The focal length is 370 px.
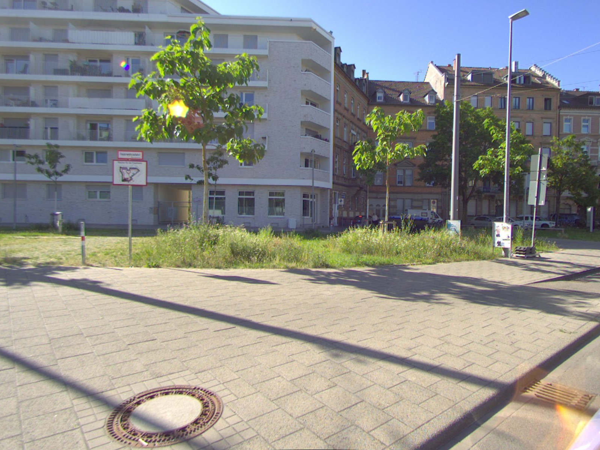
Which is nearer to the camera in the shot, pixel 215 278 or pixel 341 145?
pixel 215 278

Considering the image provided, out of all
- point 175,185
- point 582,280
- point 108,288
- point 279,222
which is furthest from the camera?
point 175,185

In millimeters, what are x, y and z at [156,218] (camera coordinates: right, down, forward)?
(-13457, -648, 35723)

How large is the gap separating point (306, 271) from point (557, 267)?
25.6ft

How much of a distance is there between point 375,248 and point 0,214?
3772 cm

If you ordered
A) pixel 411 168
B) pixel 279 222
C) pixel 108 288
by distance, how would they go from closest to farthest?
pixel 108 288, pixel 279 222, pixel 411 168

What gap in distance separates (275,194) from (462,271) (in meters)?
26.7

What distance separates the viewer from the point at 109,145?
3370cm

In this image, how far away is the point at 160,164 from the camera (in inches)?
1355

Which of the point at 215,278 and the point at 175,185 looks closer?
the point at 215,278

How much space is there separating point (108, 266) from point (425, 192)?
46008 mm

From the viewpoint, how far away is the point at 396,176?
161 feet

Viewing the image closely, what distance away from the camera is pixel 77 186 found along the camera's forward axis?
34990mm

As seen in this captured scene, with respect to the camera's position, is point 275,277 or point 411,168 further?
point 411,168

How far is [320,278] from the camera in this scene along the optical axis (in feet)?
25.2

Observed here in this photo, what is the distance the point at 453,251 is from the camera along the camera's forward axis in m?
12.5

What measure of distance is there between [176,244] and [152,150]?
85.3ft

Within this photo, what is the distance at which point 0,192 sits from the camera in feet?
115

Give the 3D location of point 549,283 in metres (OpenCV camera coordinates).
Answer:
(5.62, 1.27, 8.15)

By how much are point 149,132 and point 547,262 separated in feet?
43.1

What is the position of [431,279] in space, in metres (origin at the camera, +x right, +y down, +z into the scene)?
(2.87, 1.14, 8.04)

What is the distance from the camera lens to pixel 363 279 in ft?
25.5

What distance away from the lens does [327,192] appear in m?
37.4
